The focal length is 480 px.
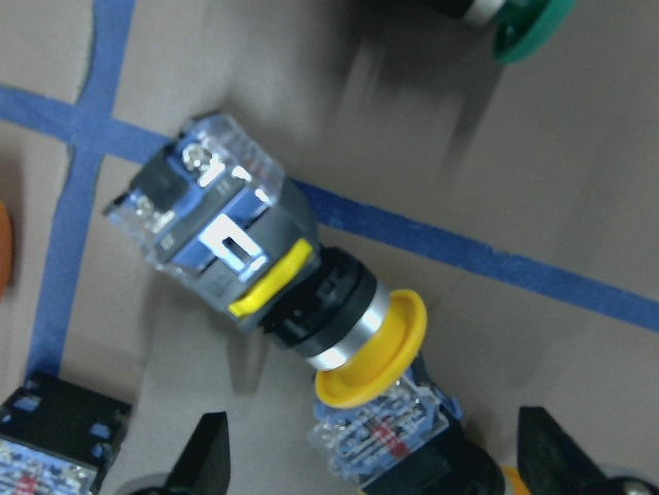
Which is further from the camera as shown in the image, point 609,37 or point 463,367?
point 463,367

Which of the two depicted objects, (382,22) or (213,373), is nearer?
(382,22)

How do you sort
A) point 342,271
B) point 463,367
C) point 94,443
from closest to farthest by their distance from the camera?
point 342,271 < point 94,443 < point 463,367

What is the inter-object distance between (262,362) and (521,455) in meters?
0.084

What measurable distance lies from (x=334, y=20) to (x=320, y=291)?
0.070 metres

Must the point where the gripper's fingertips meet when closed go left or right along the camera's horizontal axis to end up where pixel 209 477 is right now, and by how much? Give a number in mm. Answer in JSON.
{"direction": "left", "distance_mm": 44}

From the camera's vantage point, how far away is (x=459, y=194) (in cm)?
14.1

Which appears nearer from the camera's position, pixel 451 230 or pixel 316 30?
pixel 316 30

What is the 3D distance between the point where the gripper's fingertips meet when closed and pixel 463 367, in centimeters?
3.6

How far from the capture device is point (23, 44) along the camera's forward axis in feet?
0.396

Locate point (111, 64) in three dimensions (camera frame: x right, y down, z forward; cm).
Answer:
(-5.7, -4.8, 12.3)

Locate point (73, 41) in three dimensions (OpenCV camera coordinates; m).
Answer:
(-0.066, -0.053, 0.121)

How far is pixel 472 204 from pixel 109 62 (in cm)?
10.7

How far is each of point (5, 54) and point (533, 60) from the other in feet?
0.454

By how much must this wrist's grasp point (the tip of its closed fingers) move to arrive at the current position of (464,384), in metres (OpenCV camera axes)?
(0.033, -0.012, 0.003)

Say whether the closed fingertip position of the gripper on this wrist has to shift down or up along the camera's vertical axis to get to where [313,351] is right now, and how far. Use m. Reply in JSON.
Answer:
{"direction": "up", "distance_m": 0.033}

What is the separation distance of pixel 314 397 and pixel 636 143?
126 millimetres

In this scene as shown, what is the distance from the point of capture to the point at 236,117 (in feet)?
0.426

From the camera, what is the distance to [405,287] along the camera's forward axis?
150 mm

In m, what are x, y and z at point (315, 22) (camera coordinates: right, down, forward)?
(-0.004, -0.059, 0.123)

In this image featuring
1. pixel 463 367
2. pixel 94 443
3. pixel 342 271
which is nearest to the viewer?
pixel 342 271

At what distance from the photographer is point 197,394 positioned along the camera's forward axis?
158 millimetres

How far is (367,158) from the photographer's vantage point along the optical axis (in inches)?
5.34

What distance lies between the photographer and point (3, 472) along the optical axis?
0.129 metres

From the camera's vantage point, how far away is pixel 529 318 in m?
0.156

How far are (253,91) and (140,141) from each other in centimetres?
3.4

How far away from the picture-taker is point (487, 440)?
17.2cm
